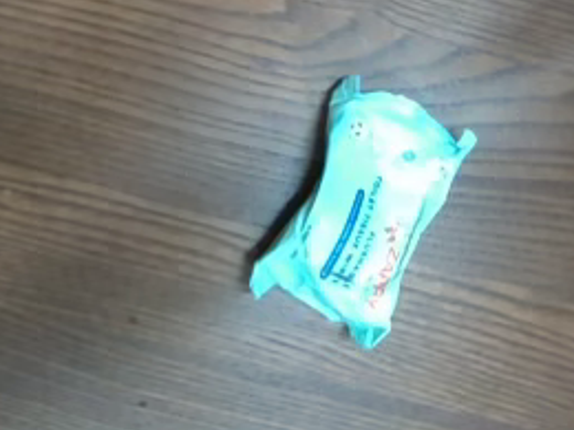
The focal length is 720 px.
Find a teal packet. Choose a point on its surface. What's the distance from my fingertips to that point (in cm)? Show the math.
Where the fingertips would meet: pixel (246, 410), depth ~ 9.5 cm
Teal packet: pixel (334, 261), depth ~ 35.3 cm
Ahead = object depth - fingertip depth = 35.3 - 9.5 = 25.8 cm
Right of the fingertips ~ 4.1 cm
Down from the fingertips ~ 1.7 cm
Straight-line distance = sqrt(ahead**2 + right**2 + down**2) = sqrt(25.8**2 + 4.1**2 + 1.7**2) = 26.2 cm
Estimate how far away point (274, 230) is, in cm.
38.3
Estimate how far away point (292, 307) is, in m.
0.383
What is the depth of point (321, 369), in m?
0.383
